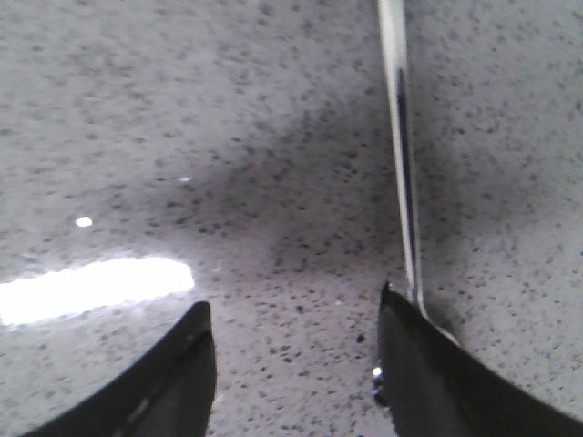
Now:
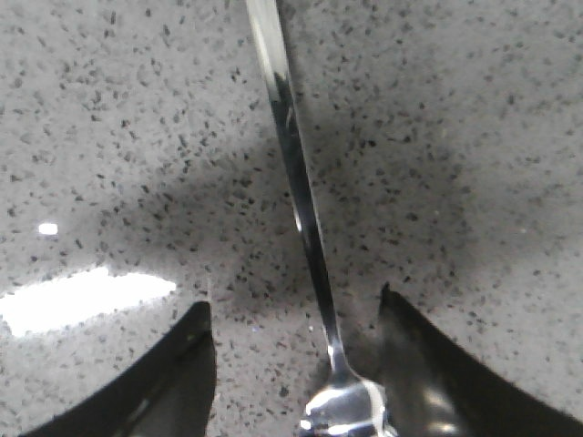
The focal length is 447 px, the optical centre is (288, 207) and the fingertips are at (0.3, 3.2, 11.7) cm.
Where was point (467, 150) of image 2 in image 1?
[538, 144]
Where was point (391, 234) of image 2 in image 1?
[467, 209]
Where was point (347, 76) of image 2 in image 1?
[448, 73]
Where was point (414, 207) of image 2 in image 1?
[489, 188]
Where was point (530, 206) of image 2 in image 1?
out of view
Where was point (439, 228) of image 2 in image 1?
[507, 207]
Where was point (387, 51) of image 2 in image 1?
[483, 56]
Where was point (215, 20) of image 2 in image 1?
[348, 19]
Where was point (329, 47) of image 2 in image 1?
[437, 49]
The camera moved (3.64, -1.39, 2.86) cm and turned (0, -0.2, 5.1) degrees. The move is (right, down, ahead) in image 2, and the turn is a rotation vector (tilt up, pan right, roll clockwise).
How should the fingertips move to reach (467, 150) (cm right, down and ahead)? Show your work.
Same point in image 1: (538, 144)
Lens distortion: small
Corrected for the turn = (538, 144) rotated by (0, 0.2, -5.1) degrees = (533, 122)
Disparity in x = 533 − 467 = 66 px
Pixels from centre = 533 − 288 = 245 px
Depth = (focal length × move right − pixels from centre × move ahead) ÷ disparity = (447 × 3.64 − 245 × 2.86) ÷ 66 = (1627.08 − 700.7) ÷ 66 = 926.38 ÷ 66 = 14.0 cm
Right of the camera = (x − centre x) × depth ÷ focal length = (467 − 288) × 14.0 ÷ 447 = 5.6 cm
Down from the camera = (y − centre y) × depth ÷ focal length = (150 − 207) × 14.0 ÷ 447 = -1.8 cm
Offset = (right, down, depth) − fingertips = (5.6, -1.8, 14.0) − (0.3, 3.2, 11.7) = (5.3, -5.0, 2.3) cm
Would closing now pinch that exact spot? no
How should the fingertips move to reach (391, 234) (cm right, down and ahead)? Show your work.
Same point in image 1: (467, 209)
Lens distortion: small
Corrected for the turn = (467, 209) rotated by (0, 0.2, -5.1) degrees = (468, 193)
Disparity in x = 468 − 391 = 77 px
Pixels from centre = 468 − 288 = 180 px
Depth = (focal length × move right − pixels from centre × move ahead) ÷ disparity = (447 × 3.64 − 180 × 2.86) ÷ 77 = (1627.08 − 514.8) ÷ 77 = 1112.28 ÷ 77 = 14.4 cm
Right of the camera = (x − centre x) × depth ÷ focal length = (391 − 288) × 14.4 ÷ 447 = 3.3 cm
Down from the camera = (y − centre y) × depth ÷ focal length = (234 − 207) × 14.4 ÷ 447 = 0.9 cm
Offset = (right, down, depth) − fingertips = (3.3, 0.9, 14.4) − (0.3, 3.2, 11.7) = (3.0, -2.3, 2.7) cm
Would closing now pinch that exact spot? no
